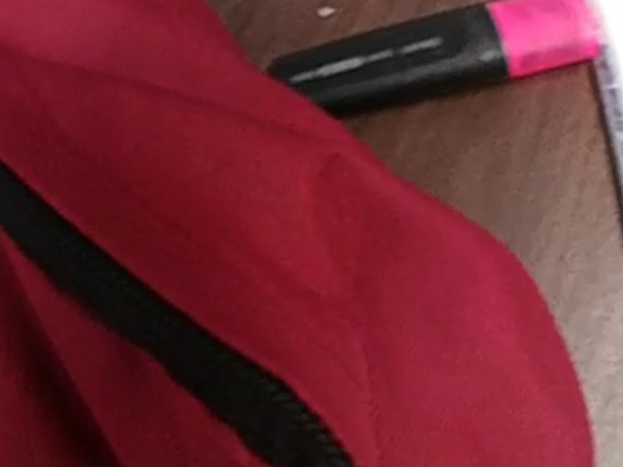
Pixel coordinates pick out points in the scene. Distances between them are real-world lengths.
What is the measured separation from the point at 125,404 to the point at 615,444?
0.474ft

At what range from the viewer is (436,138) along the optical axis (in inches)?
8.73

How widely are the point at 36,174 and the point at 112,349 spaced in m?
0.040

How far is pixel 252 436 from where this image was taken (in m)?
0.111

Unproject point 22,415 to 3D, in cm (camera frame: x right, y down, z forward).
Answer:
(-5.4, 3.5, 12.3)

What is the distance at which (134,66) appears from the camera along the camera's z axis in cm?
15.2

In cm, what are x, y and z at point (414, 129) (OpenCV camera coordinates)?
(3.3, -3.3, 22.3)

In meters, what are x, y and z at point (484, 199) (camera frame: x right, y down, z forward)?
(0.053, -0.010, 0.214)

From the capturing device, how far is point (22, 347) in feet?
0.423

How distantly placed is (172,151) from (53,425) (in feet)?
0.188

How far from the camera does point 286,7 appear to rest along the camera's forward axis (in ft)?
0.796

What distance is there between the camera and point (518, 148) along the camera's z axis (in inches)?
8.58

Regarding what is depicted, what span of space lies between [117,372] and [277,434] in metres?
0.031

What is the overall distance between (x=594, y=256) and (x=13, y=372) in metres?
0.165

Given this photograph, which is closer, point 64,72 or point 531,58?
point 64,72

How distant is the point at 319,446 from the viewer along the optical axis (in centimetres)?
10.5

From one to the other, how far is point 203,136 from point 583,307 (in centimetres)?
12.8

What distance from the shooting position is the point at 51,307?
12.7 centimetres

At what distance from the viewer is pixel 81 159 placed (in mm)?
135
